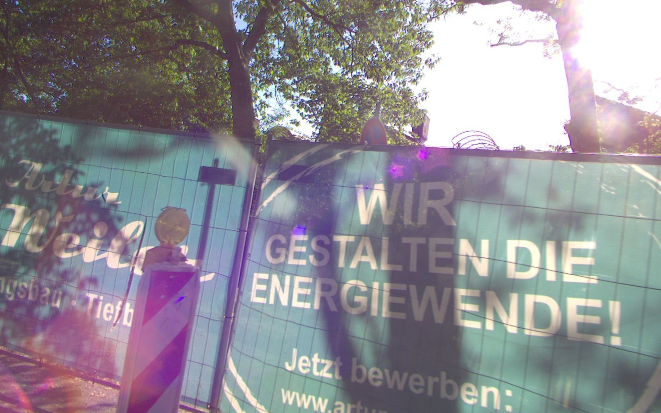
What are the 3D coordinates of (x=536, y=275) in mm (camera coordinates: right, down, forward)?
(944, 304, 1991)

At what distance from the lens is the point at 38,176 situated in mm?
3470

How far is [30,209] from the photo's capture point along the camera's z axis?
345 cm

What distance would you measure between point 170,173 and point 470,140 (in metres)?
24.5

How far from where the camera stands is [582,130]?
6939mm

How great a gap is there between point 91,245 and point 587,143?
22.9ft

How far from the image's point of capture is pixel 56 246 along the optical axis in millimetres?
3349

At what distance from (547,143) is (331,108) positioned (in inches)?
189

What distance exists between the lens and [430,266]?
224 centimetres

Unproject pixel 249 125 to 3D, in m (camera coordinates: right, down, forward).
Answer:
(-1.51, -1.46, 8.18)

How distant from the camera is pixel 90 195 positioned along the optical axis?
3312 mm

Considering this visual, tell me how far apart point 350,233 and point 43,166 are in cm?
258

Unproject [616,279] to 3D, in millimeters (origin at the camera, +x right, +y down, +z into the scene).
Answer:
(1212, 298, 1837)

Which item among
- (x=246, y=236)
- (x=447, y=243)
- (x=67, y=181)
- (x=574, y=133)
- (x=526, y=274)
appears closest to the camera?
(x=526, y=274)

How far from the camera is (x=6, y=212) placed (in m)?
3.50

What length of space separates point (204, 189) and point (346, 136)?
435cm

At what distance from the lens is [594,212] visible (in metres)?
1.93

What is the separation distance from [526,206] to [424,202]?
0.49 metres

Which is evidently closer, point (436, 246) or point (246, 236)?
point (436, 246)

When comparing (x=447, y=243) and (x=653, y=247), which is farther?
(x=447, y=243)

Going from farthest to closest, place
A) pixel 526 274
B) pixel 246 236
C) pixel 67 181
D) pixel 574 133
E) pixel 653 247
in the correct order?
pixel 574 133, pixel 67 181, pixel 246 236, pixel 526 274, pixel 653 247

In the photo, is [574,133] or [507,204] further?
[574,133]

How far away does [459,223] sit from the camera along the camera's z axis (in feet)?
7.28
